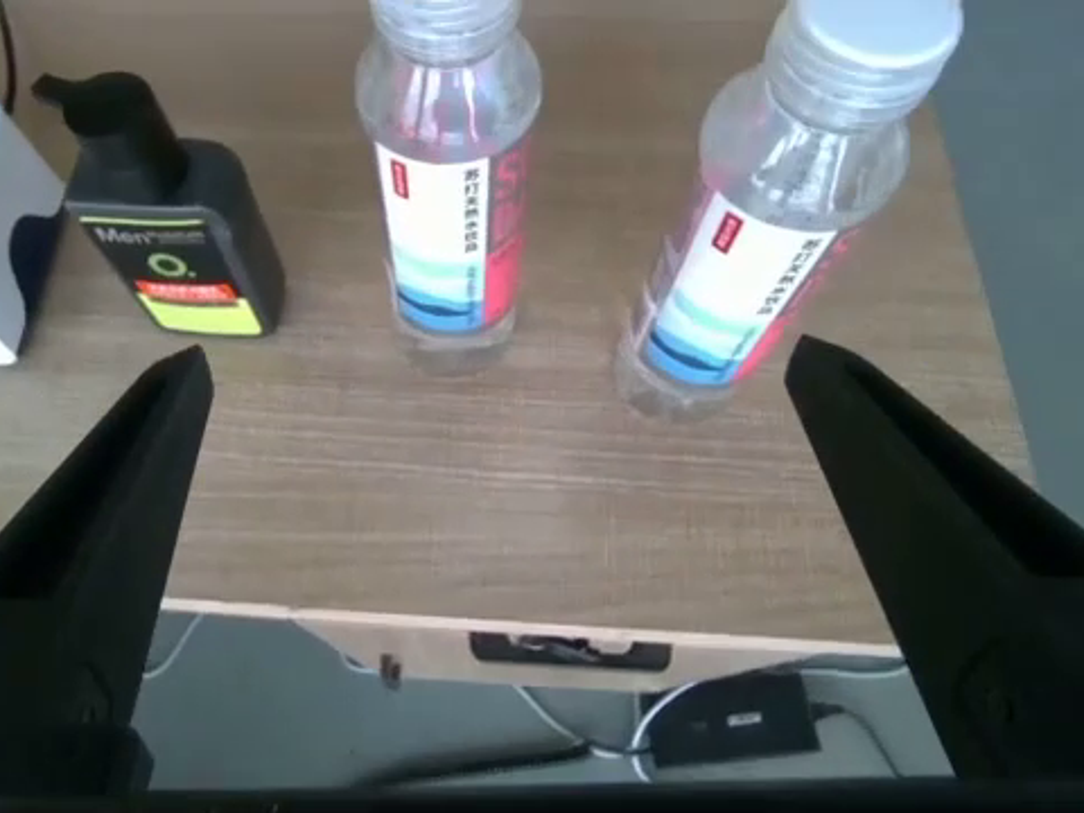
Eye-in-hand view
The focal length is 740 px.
[request] Is the arm less likely to bump nearby things while moving the black cap @ 116,120 than while moving the dark bottle @ 161,204?
[reply] yes
[request] Comparing the black cap @ 116,120 with the dark bottle @ 161,204, is it an error to call the black cap @ 116,120 the smaller one?
[reply] no
[request] Say someone nudges the black cap @ 116,120 straight away from the middle of the picture. Would it slide left or right?
[reply] left
